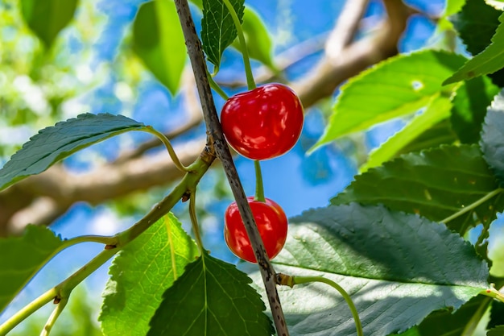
Distance from camera to the thin green stalk seen at (196, 223): does it exceed 10 cm? Yes or no?
yes
I'm checking: the spot at (173, 253) further than 10 cm from the camera? Yes or no?
yes
Give the 3D distance separating the spot at (173, 253) and the glossy red fruit seen at (262, 121). Use centimetres. Number only.
5
The glossy red fruit seen at (262, 121): more than 39 cm from the lens or not? Yes or no?
no
How far is the spot at (467, 105) from me, looking through this camera? Use centimetres. Number only.
30
Q: distance between the spot at (392, 260) and the thin green stalk seen at (196, 223)? Use centimetres. Number only.
6
If I'm looking through this camera, how far away is the spot at (392, 260)? Use centimetres. Number only.
24
How far from the camera would you say the spot at (438, 270) is? Use centimetres. Number only.
23
